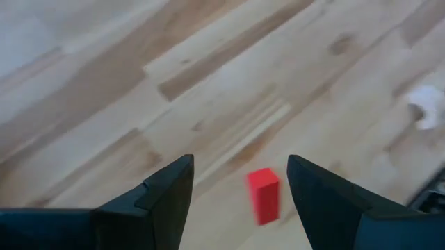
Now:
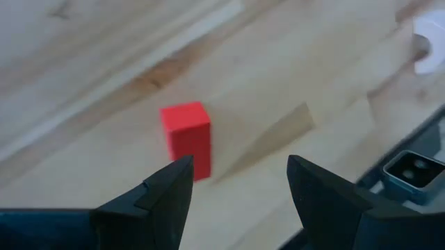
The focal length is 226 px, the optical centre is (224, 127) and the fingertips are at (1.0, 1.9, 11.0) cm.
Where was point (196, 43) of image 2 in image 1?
[265, 132]
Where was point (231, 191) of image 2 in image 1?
[292, 231]
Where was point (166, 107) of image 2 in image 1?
[249, 173]
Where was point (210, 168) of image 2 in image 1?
[277, 214]
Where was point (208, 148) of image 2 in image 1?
[276, 200]
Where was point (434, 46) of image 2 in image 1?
[426, 109]
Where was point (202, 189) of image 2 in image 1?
[269, 229]
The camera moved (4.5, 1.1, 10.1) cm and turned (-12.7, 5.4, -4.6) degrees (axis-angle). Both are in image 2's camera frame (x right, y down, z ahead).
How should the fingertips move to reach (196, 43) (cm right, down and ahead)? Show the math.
Match in image 1: (265, 132)
Lens distortion: small
Corrected for the turn = (265, 132) rotated by (12.7, -5.4, 4.6) degrees = (245, 84)
Shift in x = 245 − 196 = 49 px
Pixels from centre = 245 − 224 = 21 px
Depth = (focal length × move right − pixels from centre × move ahead) ÷ shift = (226 × 4.5 − 21 × 10.1) ÷ 49 = (1017 − 212.1) ÷ 49 = 804.9 ÷ 49 = 16.4 cm
Right of the camera = (x − centre x) × depth ÷ focal length = (196 − 224) × 16.4 ÷ 226 = -2.0 cm
Down from the camera = (y − centre y) × depth ÷ focal length = (43 − 127) × 16.4 ÷ 226 = -6.1 cm
From the fingertips = (right, down, depth) − fingertips = (-2.0, -6.1, 16.4) − (1.0, 1.9, 11.0) = (-3.0, -8.0, 5.4) cm
Between the fingers? no
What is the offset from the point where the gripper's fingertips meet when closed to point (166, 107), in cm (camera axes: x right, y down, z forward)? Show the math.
Match in image 1: (249, 173)
Lens distortion: small
Corrected for the turn = (249, 173) rotated by (12.7, -5.4, 4.6) degrees = (226, 123)
Shift in x = 226 − 166 = 60 px
Pixels from centre = 226 − 224 = 2 px
Depth = (focal length × move right − pixels from centre × move ahead) ÷ shift = (226 × 4.5 − 2 × 10.1) ÷ 60 = (1017 − 20.2) ÷ 60 = 996.8 ÷ 60 = 16.6 cm
Right of the camera = (x − centre x) × depth ÷ focal length = (166 − 224) × 16.6 ÷ 226 = -4.3 cm
Down from the camera = (y − centre y) × depth ÷ focal length = (107 − 127) × 16.6 ÷ 226 = -1.5 cm
From the fingertips = (right, down, depth) − fingertips = (-4.3, -1.5, 16.6) − (1.0, 1.9, 11.0) = (-5.3, -3.4, 5.6) cm
Between the fingers? no
